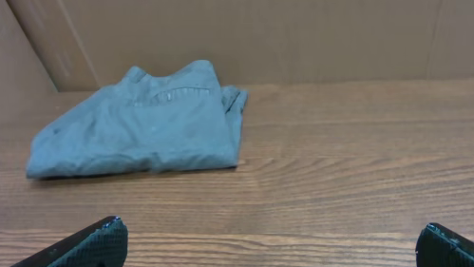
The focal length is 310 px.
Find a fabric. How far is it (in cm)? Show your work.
Location: (156, 124)
Edges: (52, 123), (241, 112)
Apparent span = √((241 - 52)² + (123 - 112)²) = 189 px
Actual span ≈ 27.6 cm
Distance from the camera = focal length × actual span / apparent span = 310 × 27.6 / 189 = 45.3 cm
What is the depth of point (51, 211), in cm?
34.9
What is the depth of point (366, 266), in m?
0.263
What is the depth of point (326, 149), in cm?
41.2
